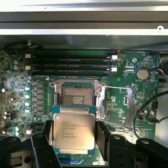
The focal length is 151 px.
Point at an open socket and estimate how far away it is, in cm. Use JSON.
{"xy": [75, 96], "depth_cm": 27.4}
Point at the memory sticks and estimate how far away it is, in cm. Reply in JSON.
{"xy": [70, 64], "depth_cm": 27.4}
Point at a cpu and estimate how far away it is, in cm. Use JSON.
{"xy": [73, 128], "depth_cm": 14.0}
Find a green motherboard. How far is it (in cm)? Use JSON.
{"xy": [11, 78], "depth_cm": 28.7}
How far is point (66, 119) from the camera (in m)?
0.141
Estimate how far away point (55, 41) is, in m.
0.225
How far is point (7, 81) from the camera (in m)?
0.288
